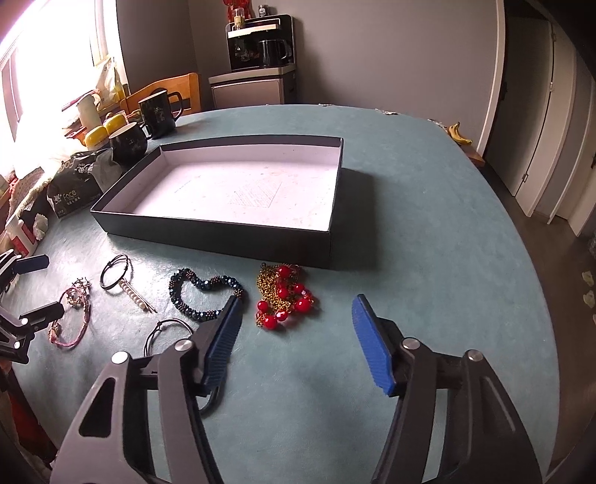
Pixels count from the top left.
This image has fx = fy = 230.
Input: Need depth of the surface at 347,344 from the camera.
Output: It's 5.5 inches away.
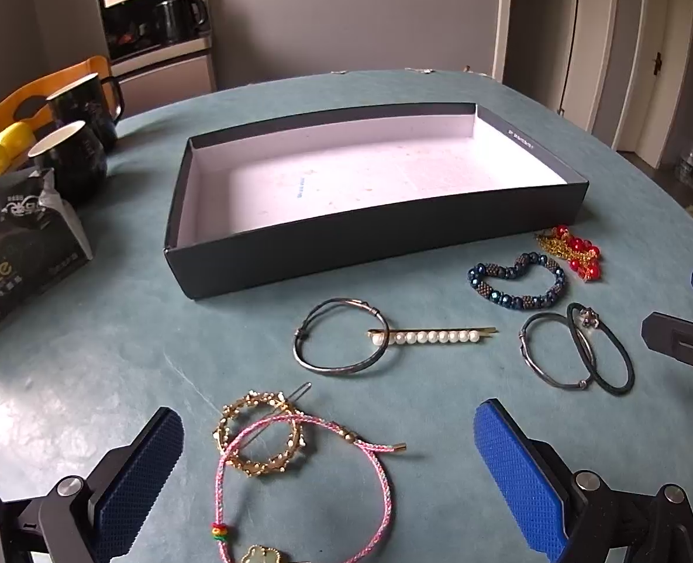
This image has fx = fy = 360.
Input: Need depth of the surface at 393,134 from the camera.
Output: It's 13.4 inches away.
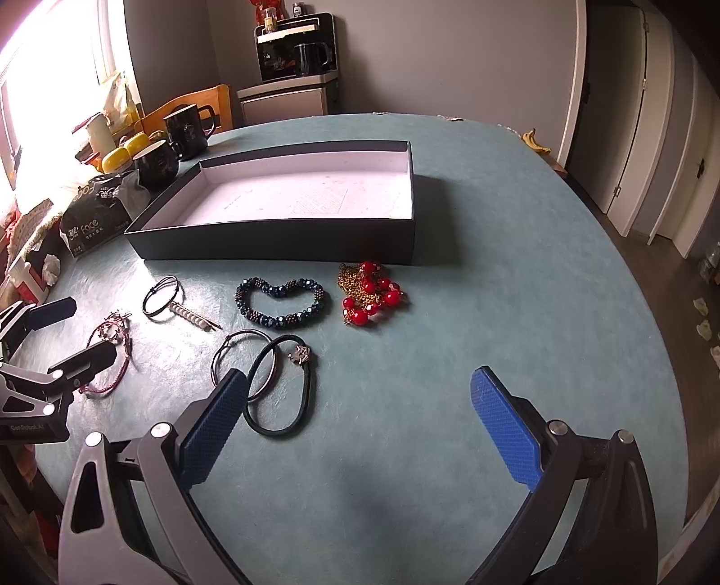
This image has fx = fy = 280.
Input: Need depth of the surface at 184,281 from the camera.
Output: It's 8.6 inches away.
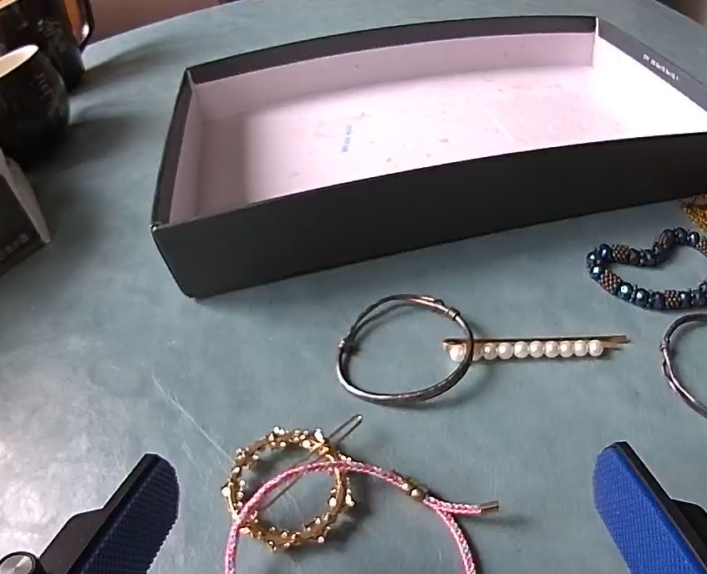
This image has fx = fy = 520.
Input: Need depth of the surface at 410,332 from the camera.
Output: It's 7.4 inches away.
